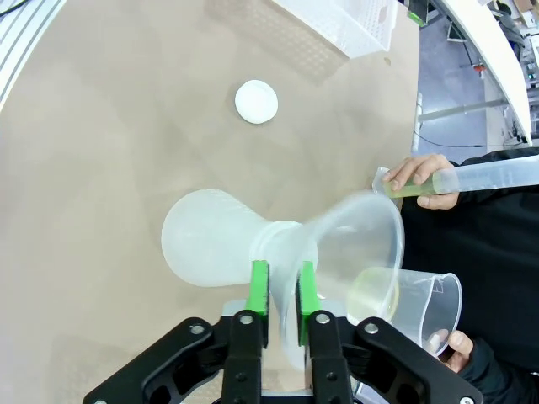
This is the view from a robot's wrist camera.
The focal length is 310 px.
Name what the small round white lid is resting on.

the beige tabletop

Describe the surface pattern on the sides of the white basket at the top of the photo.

The basket's sides are perforated with many small holes.

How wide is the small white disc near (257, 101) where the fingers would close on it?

Approx. 56 mm

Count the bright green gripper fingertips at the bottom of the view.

two

